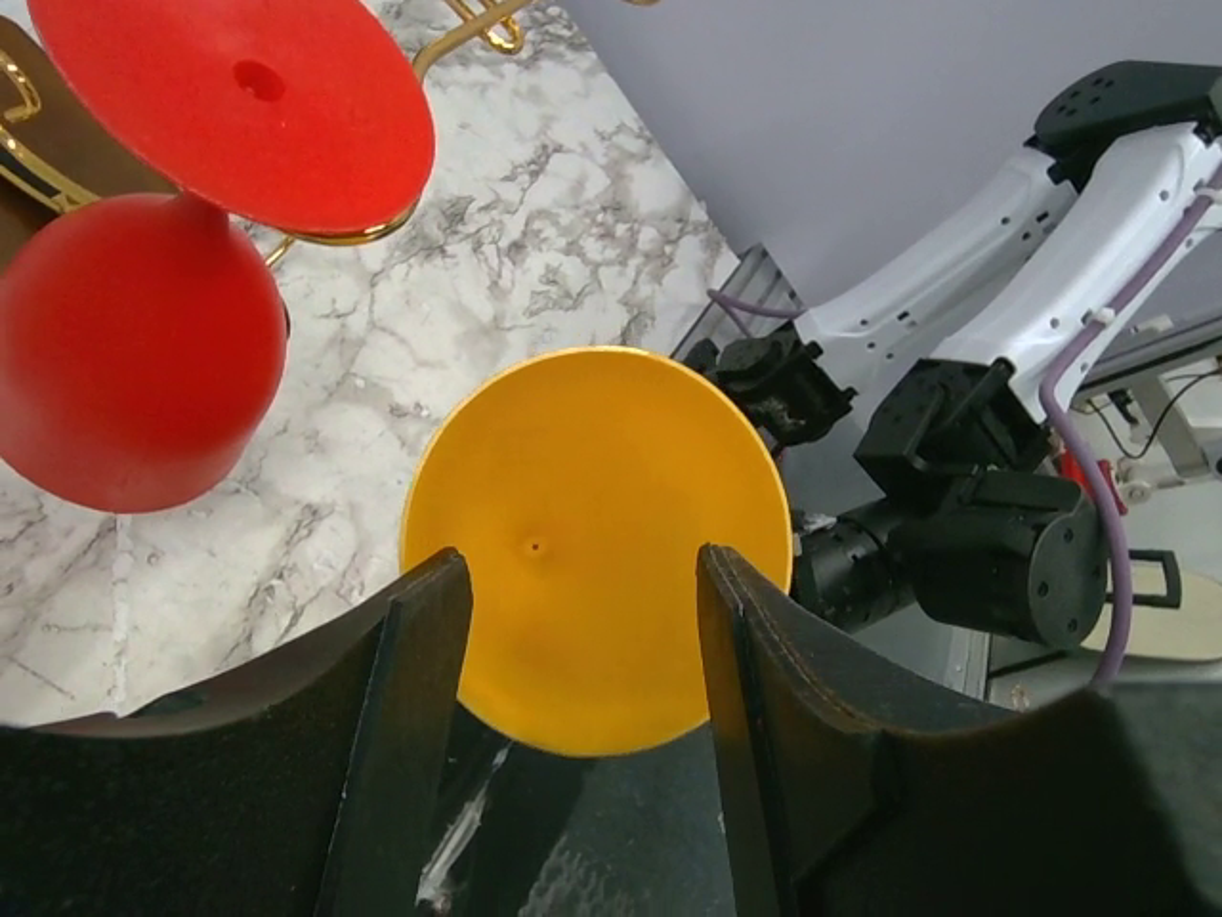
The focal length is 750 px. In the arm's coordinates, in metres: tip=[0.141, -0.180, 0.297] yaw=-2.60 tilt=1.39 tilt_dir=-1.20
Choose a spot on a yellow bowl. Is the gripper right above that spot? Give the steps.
Yellow bowl: at (583, 476)
Where the gripper would land: (490, 596)
Offset right in the picture ≈ 0.010 m
Offset up in the picture ≈ 0.026 m
Picture right, in the arm's axes = (cos(yaw), sin(yaw)) = (cos(-2.60), sin(-2.60)) = (-0.857, -0.516)
Picture up, in the arm's axes = (-sin(yaw), cos(yaw)) = (0.516, -0.857)
Move = offset right × picture right + offset up × picture up = 0.010 × (-0.857, -0.516) + 0.026 × (0.516, -0.857) = (0.005, -0.027) m
Target = tip + move = (0.141, -0.180) + (0.005, -0.027) = (0.146, -0.207) m
Length of the move = √(0.005² + (-0.027)²) = 0.027 m
Lined up (within 0.02 m)? 0.027 ≥ 0.02, so no
